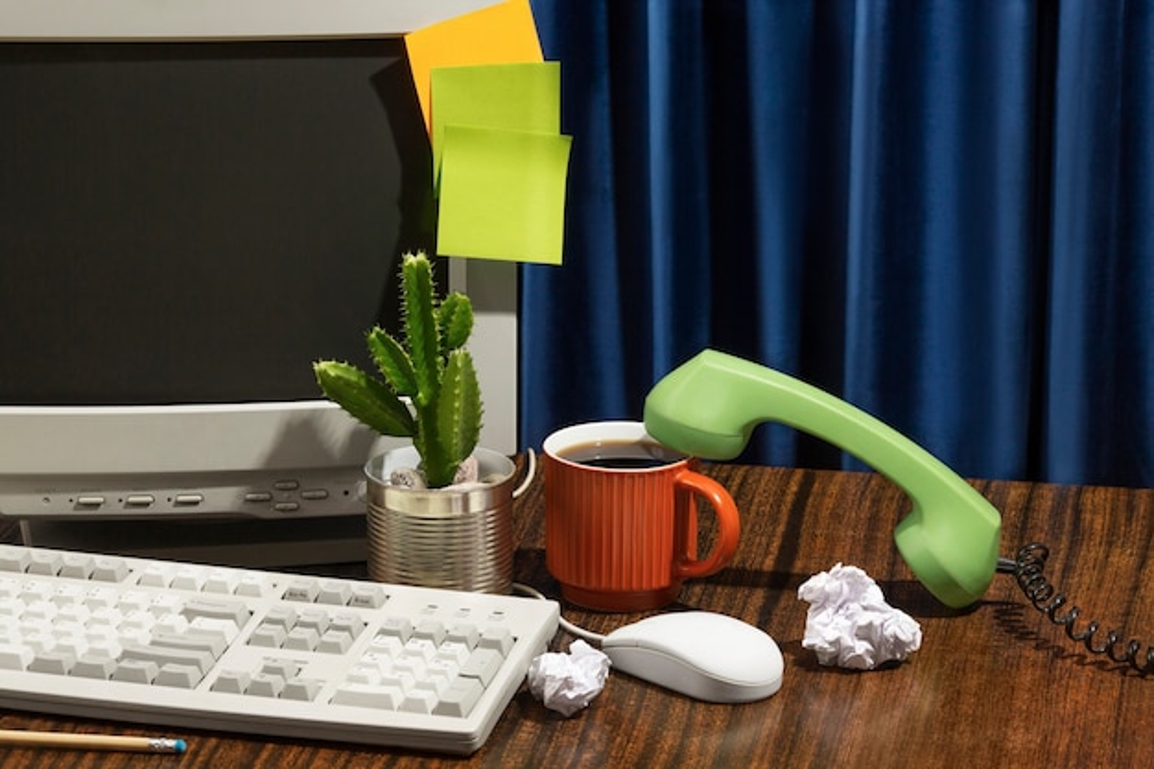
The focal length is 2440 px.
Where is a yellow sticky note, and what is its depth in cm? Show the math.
Location: (502, 194)
Edges: (494, 130), (511, 260)
Size in pixels = √((511 - 494)² + (260 - 130)²) = 131 px
True size ≈ 7.5 cm
Distance = focal length · true size / size in pixels = 2440 · 7.5 / 131 = 139.7 cm
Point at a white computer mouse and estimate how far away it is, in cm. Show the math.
Location: (699, 655)
Edges: (603, 640), (784, 670)
Size in pixels = √((784 - 603)² + (670 - 640)²) = 183 px
True size ≈ 9.3 cm
Distance = focal length · true size / size in pixels = 2440 · 9.3 / 183 = 124.0 cm
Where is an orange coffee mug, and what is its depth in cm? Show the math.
Location: (627, 517)
Edges: (548, 437), (690, 578)
Size in pixels = √((690 - 548)² + (578 - 437)²) = 200 px
True size ≈ 10.9 cm
Distance = focal length · true size / size in pixels = 2440 · 10.9 / 200 = 133.0 cm
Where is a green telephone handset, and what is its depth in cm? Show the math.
Location: (767, 395)
Edges: (671, 373), (996, 550)
Size in pixels = √((996 - 671)² + (550 - 373)²) = 370 px
True size ≈ 20.4 cm
Distance = focal length · true size / size in pixels = 2440 · 20.4 / 370 = 134.5 cm
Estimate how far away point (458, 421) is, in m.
1.31
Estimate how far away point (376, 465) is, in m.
1.36
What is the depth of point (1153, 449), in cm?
165.6
